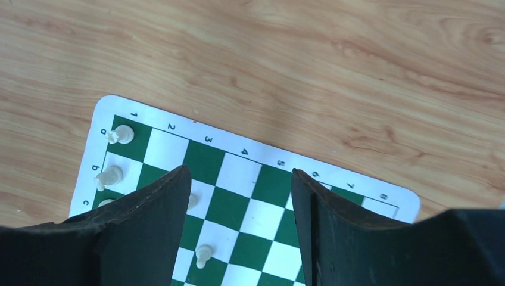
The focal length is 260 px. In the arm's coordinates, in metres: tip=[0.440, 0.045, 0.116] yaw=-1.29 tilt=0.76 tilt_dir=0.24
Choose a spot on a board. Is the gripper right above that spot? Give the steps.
Board: at (240, 217)
Going straight down, the gripper lands at: (240, 148)
Error right in the image ≈ -0.001 m
Error up in the image ≈ -0.072 m
Image right, in the arm's axes = (cos(yaw), sin(yaw)) = (cos(-1.29), sin(-1.29)) = (0.277, -0.961)
Image up, in the arm's axes = (-sin(yaw), cos(yaw)) = (0.961, 0.277)
Move = error right × image right + error up × image up = -0.001 × (0.277, -0.961) + (-0.072) × (0.961, 0.277) = (-0.069, -0.019) m
Target = tip + move = (0.440, 0.045) + (-0.069, -0.019) = (0.371, 0.026) m
Length of the move = √((-0.069)² + (-0.019)²) = 0.072 m
Lined up (within 0.02 m)? 0.072 ≥ 0.02, so no
